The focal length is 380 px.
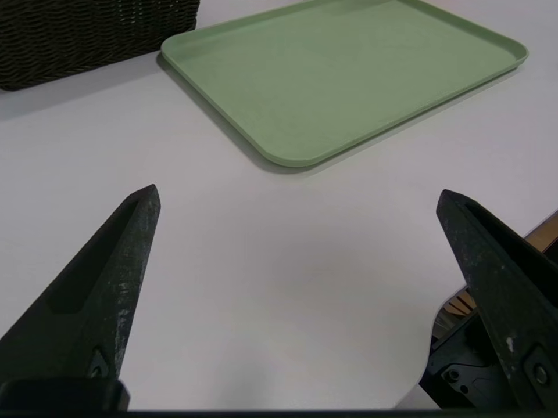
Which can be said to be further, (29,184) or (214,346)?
(29,184)

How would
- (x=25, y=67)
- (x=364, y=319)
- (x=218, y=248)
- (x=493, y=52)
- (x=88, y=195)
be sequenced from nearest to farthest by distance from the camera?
(x=364, y=319) → (x=218, y=248) → (x=88, y=195) → (x=25, y=67) → (x=493, y=52)

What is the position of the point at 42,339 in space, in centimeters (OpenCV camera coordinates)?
(-4.3, 2.4, 6.6)

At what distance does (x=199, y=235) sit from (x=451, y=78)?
33.8 centimetres

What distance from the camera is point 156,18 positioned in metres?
0.412

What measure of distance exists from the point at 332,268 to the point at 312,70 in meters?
0.257

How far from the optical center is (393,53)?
45.8cm

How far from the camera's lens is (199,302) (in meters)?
0.235

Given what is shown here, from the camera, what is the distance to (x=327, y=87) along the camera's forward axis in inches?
15.80

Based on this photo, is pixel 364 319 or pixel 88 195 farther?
pixel 88 195

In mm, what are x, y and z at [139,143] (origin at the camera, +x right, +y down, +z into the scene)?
(-126, -59, 334)

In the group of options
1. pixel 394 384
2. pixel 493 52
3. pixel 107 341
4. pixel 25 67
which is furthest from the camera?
pixel 493 52

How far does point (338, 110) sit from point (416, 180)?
0.355 ft

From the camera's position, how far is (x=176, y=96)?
0.386m

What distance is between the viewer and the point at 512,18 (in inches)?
21.50

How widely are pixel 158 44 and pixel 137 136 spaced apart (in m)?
0.167

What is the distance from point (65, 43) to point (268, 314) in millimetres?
344

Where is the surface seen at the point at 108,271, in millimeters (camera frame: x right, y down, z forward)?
(-39, 14, 83)

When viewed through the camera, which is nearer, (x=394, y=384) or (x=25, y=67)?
(x=394, y=384)

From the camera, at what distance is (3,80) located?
0.364 metres

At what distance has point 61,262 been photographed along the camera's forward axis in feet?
0.818

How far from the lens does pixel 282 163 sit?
31.1 cm

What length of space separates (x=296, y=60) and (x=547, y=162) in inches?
10.80
